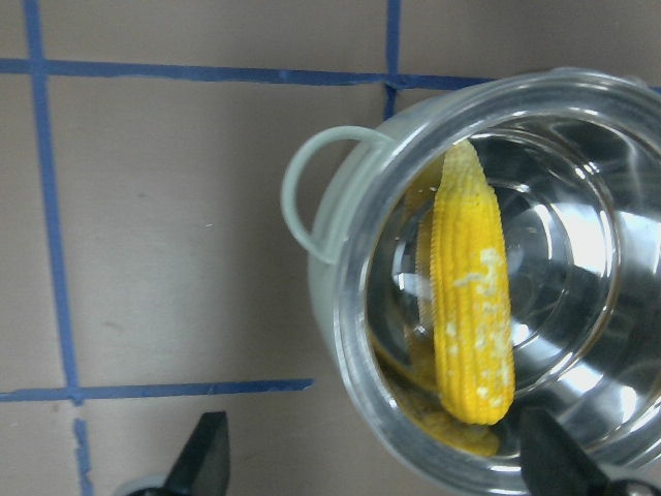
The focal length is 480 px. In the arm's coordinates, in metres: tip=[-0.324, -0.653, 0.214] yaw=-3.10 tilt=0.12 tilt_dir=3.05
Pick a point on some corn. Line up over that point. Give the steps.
Corn: pixel (467, 268)
Spot straight below the gripper: (338, 341)
Offset right in the image ≈ 0.083 m
Offset up in the image ≈ 0.028 m
Image right, in the arm's axes = (cos(yaw), sin(yaw)) = (cos(-3.10), sin(-3.10)) = (-0.999, -0.042)
Image up, in the arm's axes = (-sin(yaw), cos(yaw)) = (0.042, -0.999)
Move = offset right · image right + offset up · image up = 0.083 · (-0.999, -0.042) + 0.028 · (0.042, -0.999) = (-0.082, -0.031) m
Target = tip + move = (-0.324, -0.653) + (-0.082, -0.031) = (-0.406, -0.684) m
Length of the move = √((-0.082)² + (-0.031)²) = 0.088 m
Already lined up (within 0.02 m)? 0.088 ≥ 0.02, so no
